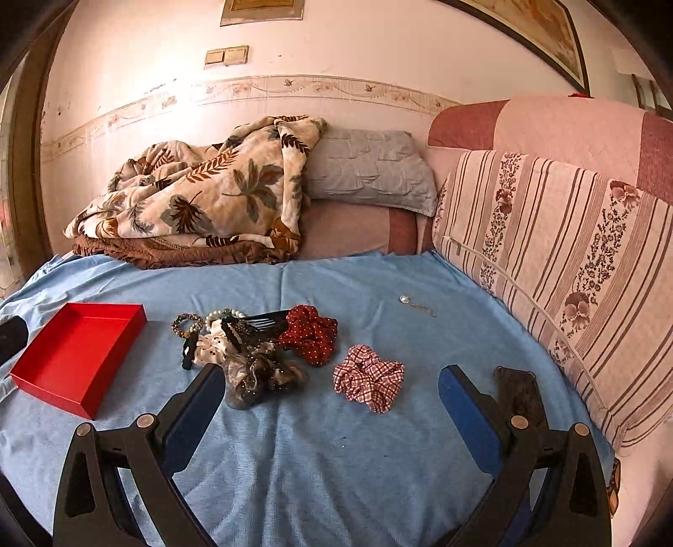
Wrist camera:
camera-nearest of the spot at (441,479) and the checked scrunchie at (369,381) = spot at (441,479)
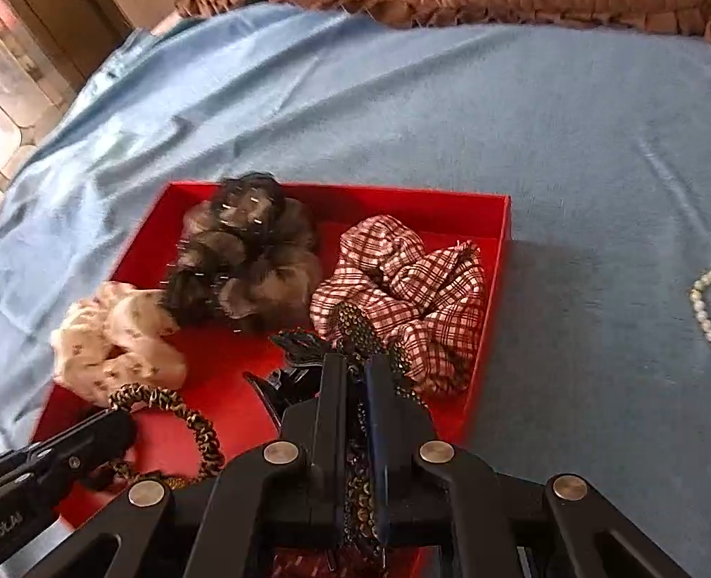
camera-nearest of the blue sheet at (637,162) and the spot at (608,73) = blue sheet at (637,162)
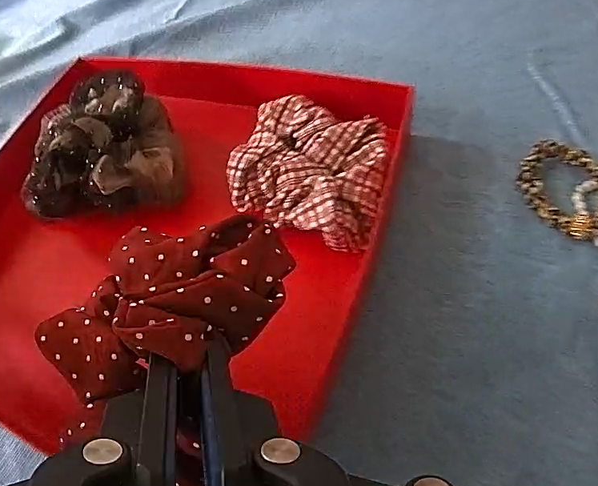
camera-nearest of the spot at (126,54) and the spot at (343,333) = spot at (343,333)
